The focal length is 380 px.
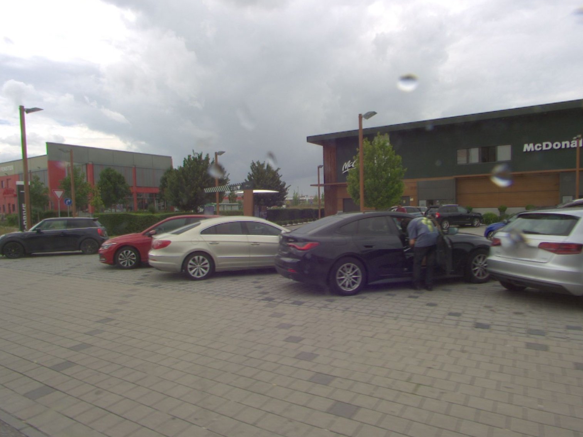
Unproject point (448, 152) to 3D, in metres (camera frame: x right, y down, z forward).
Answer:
(15.33, -6.16, 36.83)

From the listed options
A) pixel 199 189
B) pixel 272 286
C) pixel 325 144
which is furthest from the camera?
pixel 325 144

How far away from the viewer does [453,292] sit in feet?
22.2

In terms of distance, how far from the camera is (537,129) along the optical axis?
32.9m

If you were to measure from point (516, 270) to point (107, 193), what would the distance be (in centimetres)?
5950

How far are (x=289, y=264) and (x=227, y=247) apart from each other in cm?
256

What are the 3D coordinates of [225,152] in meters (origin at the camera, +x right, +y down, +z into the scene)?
(-4.98, -4.84, 28.82)

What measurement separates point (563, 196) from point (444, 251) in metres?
32.0

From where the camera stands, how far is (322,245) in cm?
655

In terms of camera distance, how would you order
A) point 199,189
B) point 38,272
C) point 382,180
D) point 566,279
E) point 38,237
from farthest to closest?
1. point 199,189
2. point 382,180
3. point 38,237
4. point 38,272
5. point 566,279

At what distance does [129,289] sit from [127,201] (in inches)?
2252

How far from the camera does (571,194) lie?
3086 centimetres

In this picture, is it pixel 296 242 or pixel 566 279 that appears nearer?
pixel 566 279

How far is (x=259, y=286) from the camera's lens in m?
7.74

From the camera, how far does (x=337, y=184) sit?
137 feet

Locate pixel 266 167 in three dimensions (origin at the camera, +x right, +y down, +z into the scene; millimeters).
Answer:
(-2722, -5428, 41819)

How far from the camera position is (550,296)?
248 inches

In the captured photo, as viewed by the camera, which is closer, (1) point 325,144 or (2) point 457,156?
(2) point 457,156

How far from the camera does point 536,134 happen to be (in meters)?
32.9

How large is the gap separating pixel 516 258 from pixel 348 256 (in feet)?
8.84

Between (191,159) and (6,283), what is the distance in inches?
1042

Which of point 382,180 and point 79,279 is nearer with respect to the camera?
point 79,279

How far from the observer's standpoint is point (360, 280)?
21.7ft
